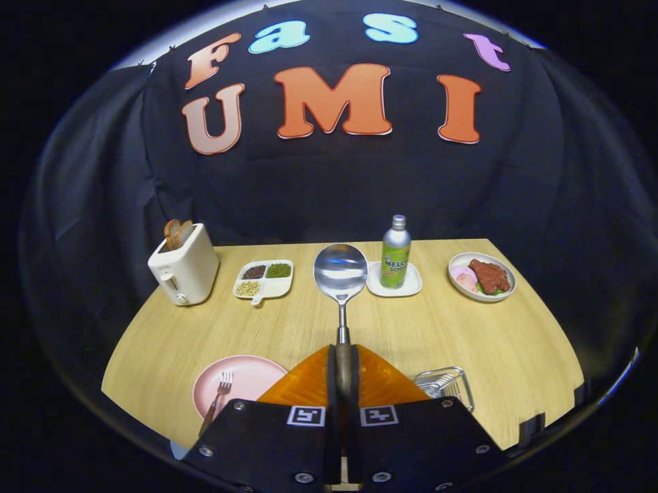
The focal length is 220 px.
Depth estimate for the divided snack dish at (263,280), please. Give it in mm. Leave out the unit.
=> 578
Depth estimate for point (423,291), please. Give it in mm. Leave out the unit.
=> 502
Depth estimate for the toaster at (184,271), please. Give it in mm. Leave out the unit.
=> 452
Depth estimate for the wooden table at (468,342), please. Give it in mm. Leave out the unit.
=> 345
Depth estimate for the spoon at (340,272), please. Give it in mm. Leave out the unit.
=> 159
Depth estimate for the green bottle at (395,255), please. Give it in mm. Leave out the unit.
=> 461
